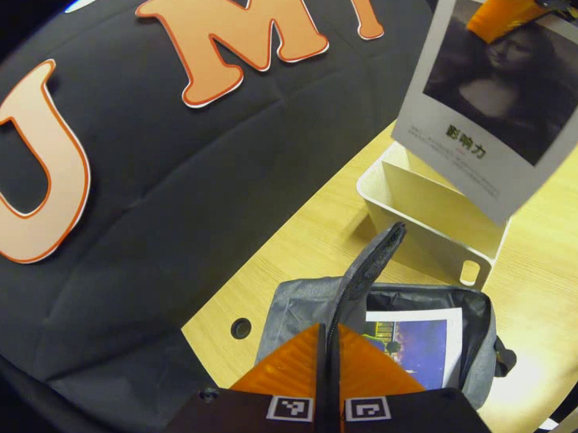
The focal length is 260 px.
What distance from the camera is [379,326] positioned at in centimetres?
33.2

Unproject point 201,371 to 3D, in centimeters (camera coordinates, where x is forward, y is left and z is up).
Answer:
(50.0, 23.9, -43.9)

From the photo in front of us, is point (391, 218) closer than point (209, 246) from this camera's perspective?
Yes

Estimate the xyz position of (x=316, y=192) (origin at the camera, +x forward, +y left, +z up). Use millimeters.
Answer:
(721, -77, 81)

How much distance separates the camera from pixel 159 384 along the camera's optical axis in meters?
0.490

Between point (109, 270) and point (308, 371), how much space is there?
17.91 inches

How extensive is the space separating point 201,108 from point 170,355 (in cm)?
68.8

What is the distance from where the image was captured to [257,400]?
6.1cm

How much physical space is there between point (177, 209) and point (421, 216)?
470 mm

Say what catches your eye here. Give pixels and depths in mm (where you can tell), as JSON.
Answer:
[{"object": "grey schoolbag", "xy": [292, 306], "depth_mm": 445}, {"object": "blue cover", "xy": [418, 345], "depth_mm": 287}, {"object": "dark portrait cover", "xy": [505, 97]}, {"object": "wooden table", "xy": [552, 270]}, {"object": "white bookshelf", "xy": [434, 215], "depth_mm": 421}]

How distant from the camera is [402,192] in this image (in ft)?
1.436

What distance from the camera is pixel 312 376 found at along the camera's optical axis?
0.082m

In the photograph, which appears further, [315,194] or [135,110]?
[315,194]

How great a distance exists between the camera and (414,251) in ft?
1.252

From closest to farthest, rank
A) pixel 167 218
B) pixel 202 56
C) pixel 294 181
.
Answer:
pixel 202 56
pixel 167 218
pixel 294 181

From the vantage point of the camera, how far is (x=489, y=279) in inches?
13.38

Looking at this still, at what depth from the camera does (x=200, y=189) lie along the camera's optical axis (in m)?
0.457

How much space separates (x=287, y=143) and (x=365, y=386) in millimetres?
549
